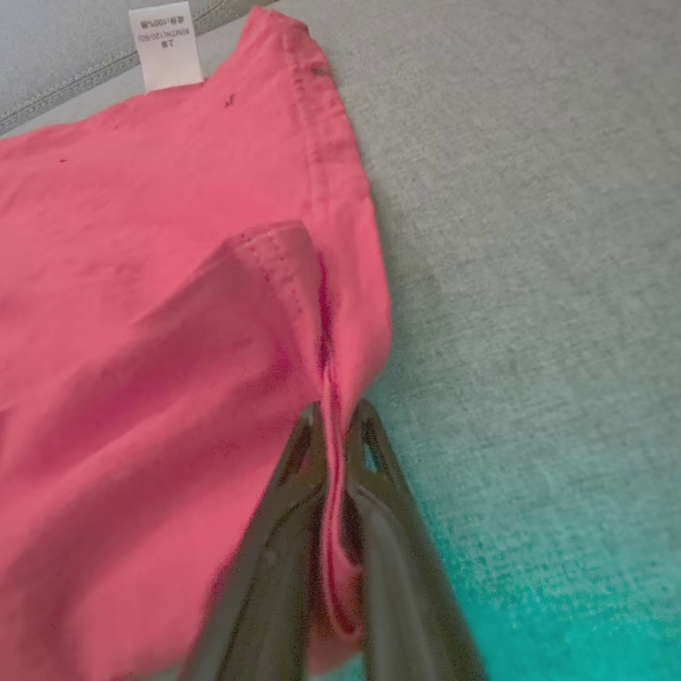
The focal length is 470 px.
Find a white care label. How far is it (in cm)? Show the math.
Pixel: (166, 44)
Endpoints: (137, 52), (195, 40)
Apparent size = √((195 - 137)² + (52 - 40)²) = 59 px
Actual size ≈ 2.6 cm
Depth = focal length × actual size / apparent size = 470 × 2.6 / 59 = 20.7 cm
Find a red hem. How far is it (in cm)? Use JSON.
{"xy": [331, 415], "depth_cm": 9.4}
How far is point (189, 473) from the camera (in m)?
0.106
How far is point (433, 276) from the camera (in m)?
0.121
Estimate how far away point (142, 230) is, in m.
0.156
